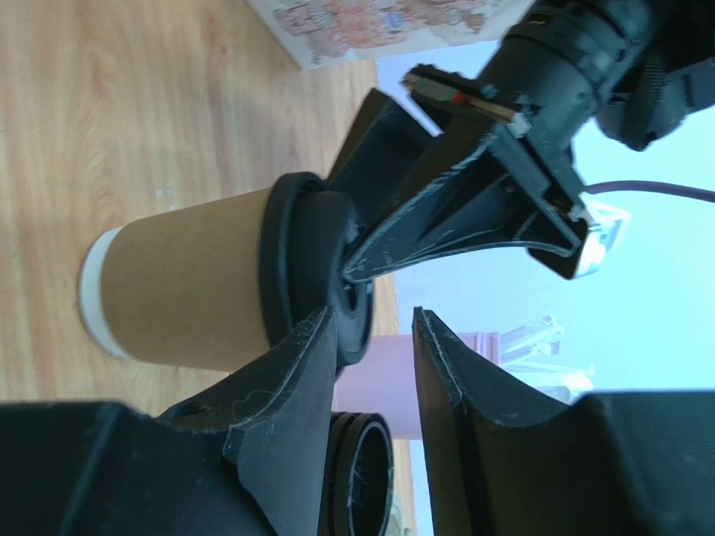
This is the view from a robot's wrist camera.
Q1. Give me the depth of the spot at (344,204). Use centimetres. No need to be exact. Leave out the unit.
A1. 18

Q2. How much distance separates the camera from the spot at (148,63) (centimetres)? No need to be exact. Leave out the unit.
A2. 25

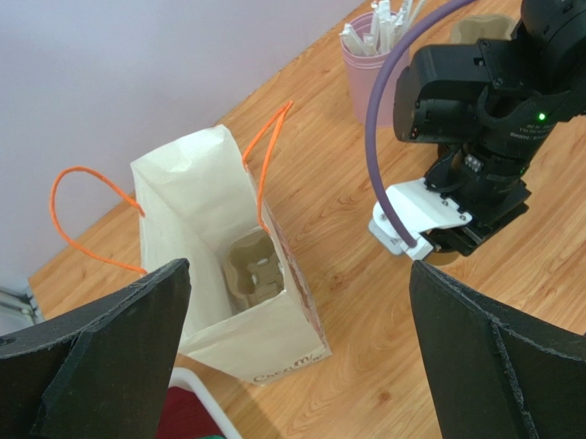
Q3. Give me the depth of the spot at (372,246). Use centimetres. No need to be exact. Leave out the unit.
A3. 61

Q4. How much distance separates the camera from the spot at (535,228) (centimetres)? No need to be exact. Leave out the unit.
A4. 55

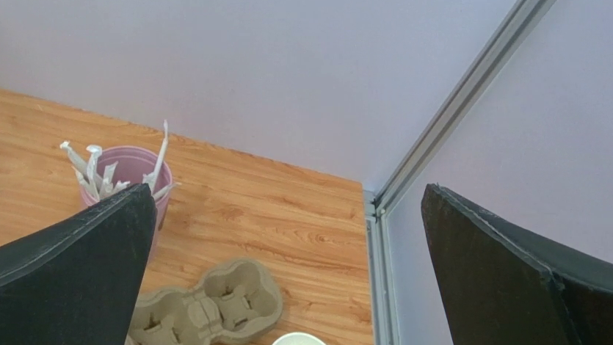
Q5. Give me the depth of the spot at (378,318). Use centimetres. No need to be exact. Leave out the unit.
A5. 78

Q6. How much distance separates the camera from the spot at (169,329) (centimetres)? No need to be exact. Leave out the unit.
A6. 61

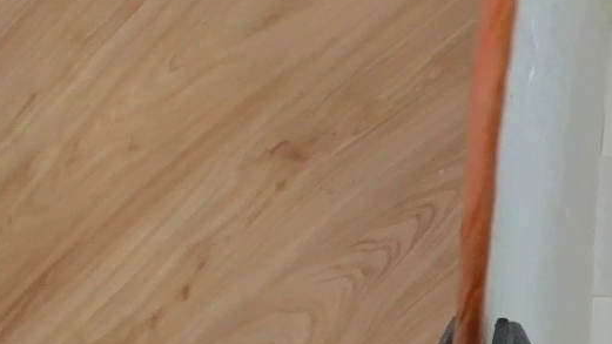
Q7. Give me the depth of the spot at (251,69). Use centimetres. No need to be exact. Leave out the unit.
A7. 49

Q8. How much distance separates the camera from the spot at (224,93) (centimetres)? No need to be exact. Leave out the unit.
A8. 50

